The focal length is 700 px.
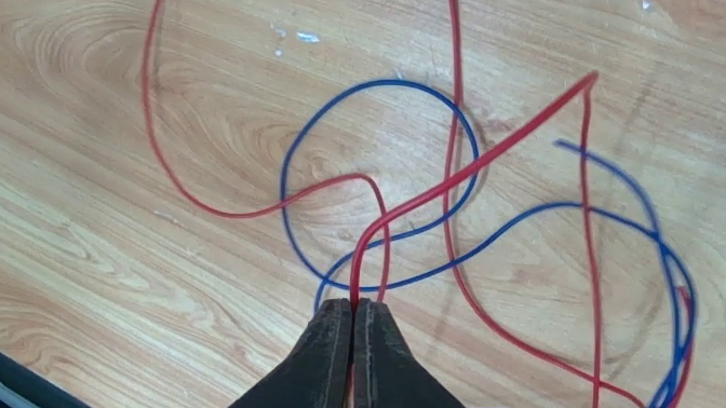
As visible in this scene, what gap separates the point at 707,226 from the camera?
224mm

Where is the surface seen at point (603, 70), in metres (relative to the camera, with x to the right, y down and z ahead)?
(0.077, -0.042, 0.225)

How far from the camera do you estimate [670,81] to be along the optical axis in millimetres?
219

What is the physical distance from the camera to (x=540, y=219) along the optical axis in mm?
243

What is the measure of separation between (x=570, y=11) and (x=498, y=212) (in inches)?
2.77

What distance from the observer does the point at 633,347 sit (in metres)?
0.240

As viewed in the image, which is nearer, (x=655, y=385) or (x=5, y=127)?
(x=655, y=385)

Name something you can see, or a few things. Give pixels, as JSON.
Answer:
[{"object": "blue cable", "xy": [399, 82]}]

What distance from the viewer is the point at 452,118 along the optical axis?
0.246 meters

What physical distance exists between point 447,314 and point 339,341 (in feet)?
0.507

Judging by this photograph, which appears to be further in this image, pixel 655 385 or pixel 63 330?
pixel 63 330

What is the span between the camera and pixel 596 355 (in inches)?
9.66

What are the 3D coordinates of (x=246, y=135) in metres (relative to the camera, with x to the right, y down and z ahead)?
(-0.046, -0.027, 0.279)

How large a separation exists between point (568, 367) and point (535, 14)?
0.123 metres

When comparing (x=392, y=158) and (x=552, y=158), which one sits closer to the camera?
(x=552, y=158)

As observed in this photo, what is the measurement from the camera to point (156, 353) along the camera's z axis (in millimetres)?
322

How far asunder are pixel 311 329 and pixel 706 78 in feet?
0.522

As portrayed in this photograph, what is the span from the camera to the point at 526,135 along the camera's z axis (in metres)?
0.238
